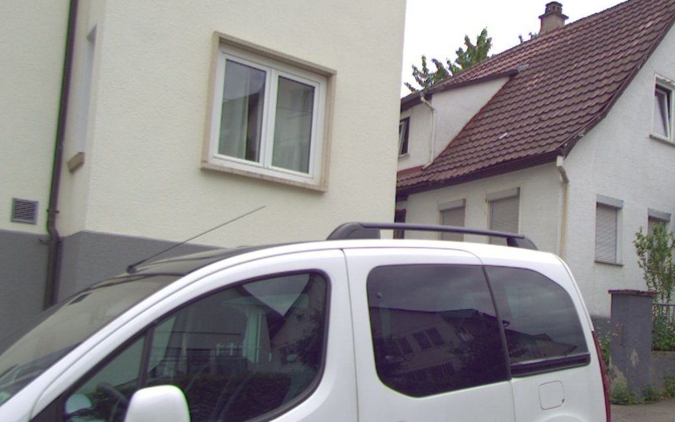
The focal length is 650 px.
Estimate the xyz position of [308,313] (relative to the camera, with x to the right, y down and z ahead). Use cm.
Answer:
(-11, 39, 257)

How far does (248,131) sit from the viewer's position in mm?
7844

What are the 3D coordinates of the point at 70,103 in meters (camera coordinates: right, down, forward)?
(-2.81, -1.08, 7.37)

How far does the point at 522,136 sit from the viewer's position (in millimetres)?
12476

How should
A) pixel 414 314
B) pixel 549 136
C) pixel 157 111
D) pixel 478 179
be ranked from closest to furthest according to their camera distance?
pixel 414 314 → pixel 157 111 → pixel 549 136 → pixel 478 179

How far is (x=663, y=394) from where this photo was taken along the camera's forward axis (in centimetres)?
924

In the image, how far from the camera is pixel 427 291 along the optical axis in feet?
9.30

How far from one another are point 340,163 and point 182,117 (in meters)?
1.92

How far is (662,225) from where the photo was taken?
12.4 meters

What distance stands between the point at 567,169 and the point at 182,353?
861 cm

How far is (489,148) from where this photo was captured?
13.1 metres

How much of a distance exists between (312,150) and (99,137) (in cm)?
230

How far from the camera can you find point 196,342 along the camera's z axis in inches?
146

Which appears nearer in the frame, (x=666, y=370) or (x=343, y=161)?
(x=343, y=161)

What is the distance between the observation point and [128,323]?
78.5 inches

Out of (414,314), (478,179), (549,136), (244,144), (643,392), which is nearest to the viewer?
(414,314)

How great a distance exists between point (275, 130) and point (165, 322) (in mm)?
5890

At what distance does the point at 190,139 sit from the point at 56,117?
56.6 inches

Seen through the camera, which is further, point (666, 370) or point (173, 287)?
point (666, 370)

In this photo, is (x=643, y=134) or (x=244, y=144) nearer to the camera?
(x=244, y=144)

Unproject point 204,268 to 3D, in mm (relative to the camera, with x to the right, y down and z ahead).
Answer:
(-465, 196, 2352)

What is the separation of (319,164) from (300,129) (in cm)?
56

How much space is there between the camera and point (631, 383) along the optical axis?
908 cm
